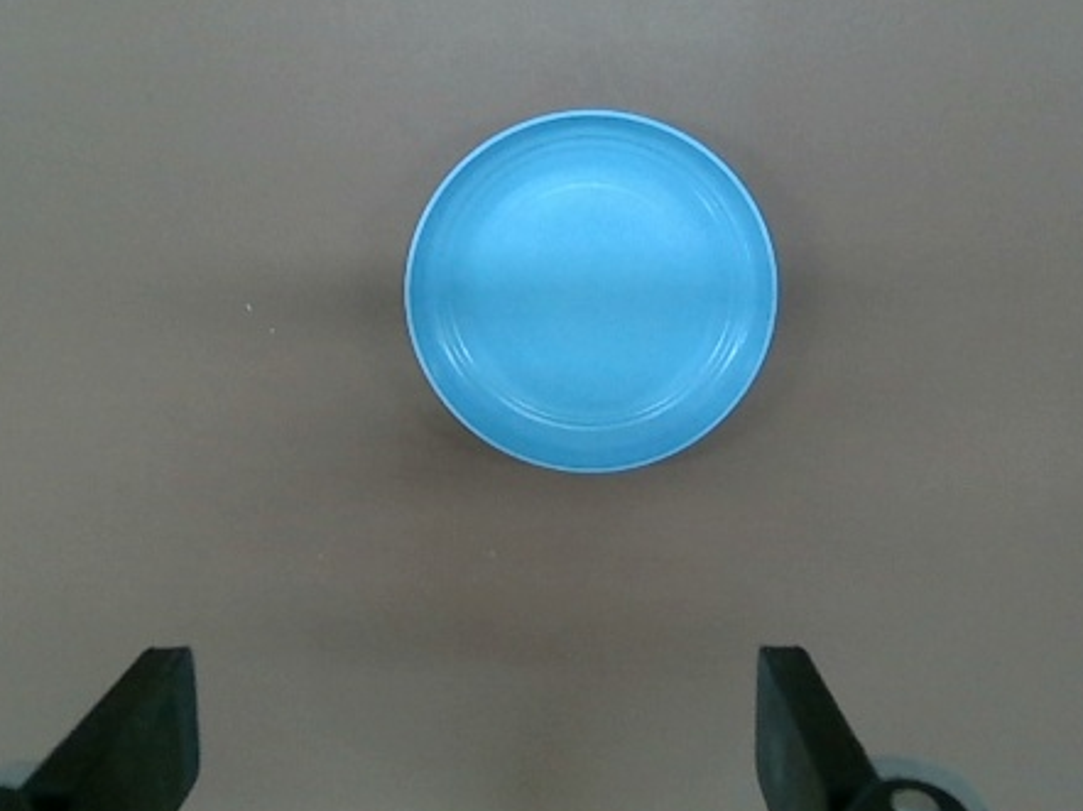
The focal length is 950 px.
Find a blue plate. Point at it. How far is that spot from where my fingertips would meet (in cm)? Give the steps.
Where the fingertips would meet: at (479, 668), depth ~ 16.4 cm
Blue plate: at (589, 268), depth ~ 52.1 cm
Ahead = object depth - fingertip depth = 52.1 - 16.4 = 35.7 cm
Right of the fingertips ~ 3.8 cm
Down from the fingertips ~ -8.5 cm
Total distance = sqrt(ahead**2 + right**2 + down**2) = sqrt(35.7**2 + 3.8**2 + (-8.5)**2) = 36.9 cm
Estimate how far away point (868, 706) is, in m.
0.581
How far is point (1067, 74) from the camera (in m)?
0.495
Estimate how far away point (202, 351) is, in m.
0.543
